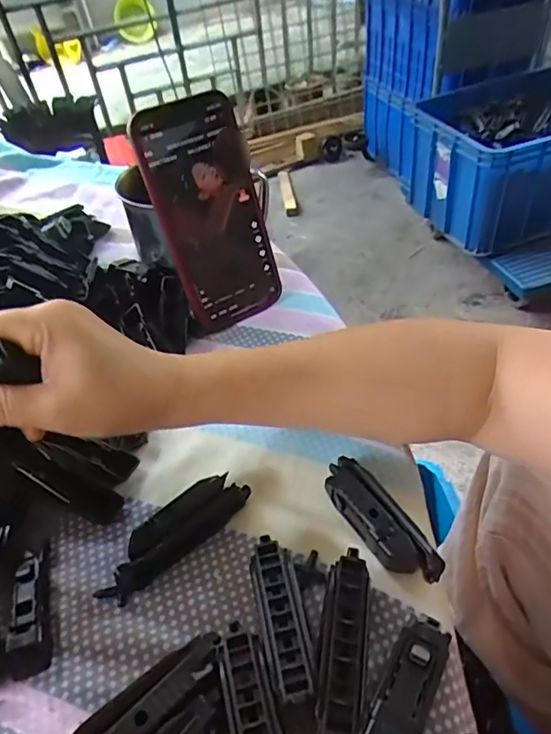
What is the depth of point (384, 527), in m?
0.272
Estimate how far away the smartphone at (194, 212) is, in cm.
38.7
